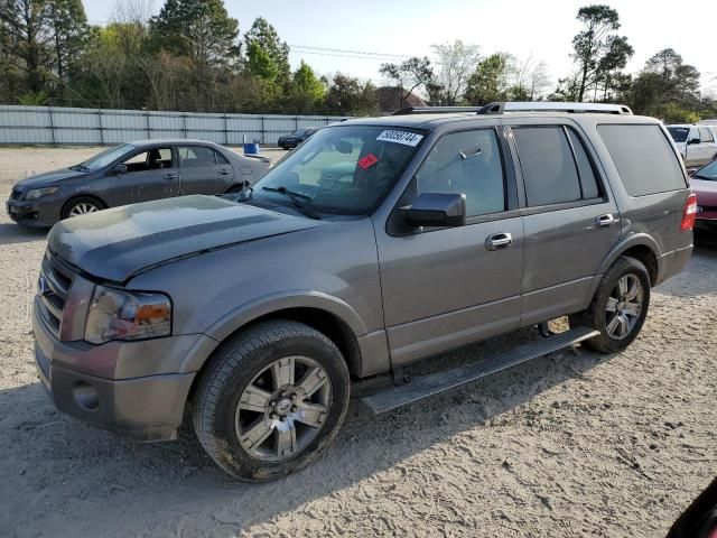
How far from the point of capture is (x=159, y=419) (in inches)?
105

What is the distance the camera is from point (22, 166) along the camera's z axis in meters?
20.0

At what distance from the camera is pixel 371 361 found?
10.8ft

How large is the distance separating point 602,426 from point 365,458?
5.15 ft

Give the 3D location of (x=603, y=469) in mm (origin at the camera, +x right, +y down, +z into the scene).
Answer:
(1380, 1127, 3182)

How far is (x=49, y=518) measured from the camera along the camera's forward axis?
2.73m

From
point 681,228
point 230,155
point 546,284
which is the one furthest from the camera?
point 230,155

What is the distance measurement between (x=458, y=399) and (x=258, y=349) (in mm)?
1760

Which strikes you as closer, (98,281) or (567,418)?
(98,281)

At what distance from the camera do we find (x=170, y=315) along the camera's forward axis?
8.52ft

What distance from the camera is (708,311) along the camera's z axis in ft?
19.5

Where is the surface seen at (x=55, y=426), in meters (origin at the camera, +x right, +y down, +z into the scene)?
(-1.87, 0.97, 3.49)

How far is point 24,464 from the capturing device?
3.13m

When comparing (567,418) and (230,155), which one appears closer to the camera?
(567,418)

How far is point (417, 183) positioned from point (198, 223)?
1297 mm

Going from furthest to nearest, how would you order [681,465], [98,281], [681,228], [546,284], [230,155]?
1. [230,155]
2. [681,228]
3. [546,284]
4. [681,465]
5. [98,281]

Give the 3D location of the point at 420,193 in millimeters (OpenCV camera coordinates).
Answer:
(372, -453, 3379)

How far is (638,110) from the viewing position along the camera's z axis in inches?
2201

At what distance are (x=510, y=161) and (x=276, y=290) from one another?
191 centimetres

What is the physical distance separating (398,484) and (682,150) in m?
19.0

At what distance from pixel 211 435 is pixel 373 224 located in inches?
55.2

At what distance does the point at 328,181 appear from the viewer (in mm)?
3686
